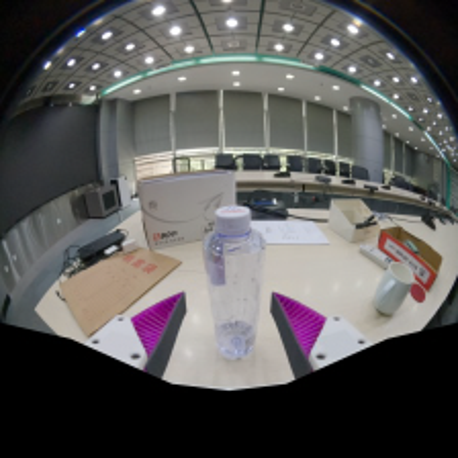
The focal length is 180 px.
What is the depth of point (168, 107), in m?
4.045
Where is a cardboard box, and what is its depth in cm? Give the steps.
Location: (178, 209)
Endpoints: (144, 215), (233, 200)
Size in the image = √((233 − 144)² + (215 − 200)²) = 90 px
Actual size ≈ 29.3 cm
Distance = focal length × actual size / size in the image = 180 × 29.3 / 90 = 58.6 cm
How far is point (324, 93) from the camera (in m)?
3.275
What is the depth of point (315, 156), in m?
5.130
